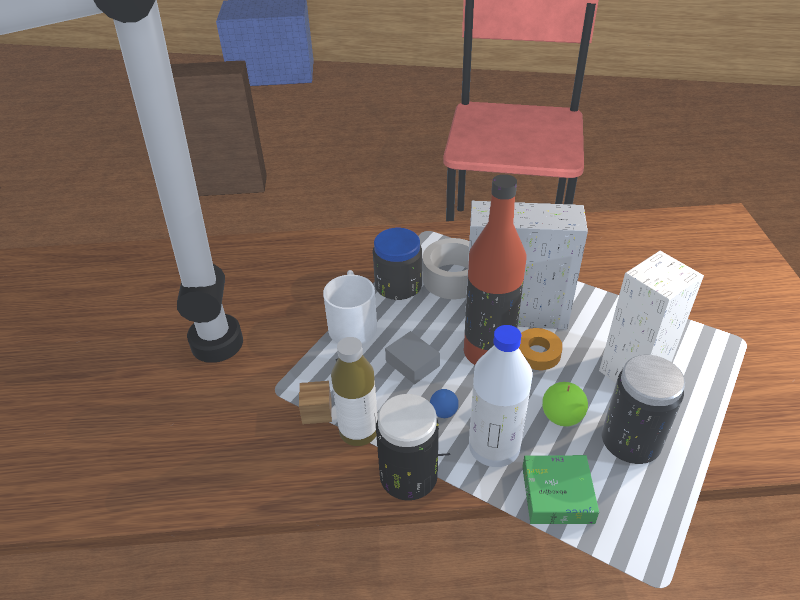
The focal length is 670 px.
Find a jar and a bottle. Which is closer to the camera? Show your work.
Jar: pixel (407, 446), depth ≈ 75.7 cm
Bottle: pixel (494, 273), depth ≈ 86.6 cm
Comparison: 75.7 < 86.6
Closer: jar
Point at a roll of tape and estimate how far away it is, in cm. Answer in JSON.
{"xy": [444, 257], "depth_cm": 115.5}
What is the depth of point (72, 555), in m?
1.668
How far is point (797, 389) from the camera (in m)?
0.949
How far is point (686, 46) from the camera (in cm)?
339.5
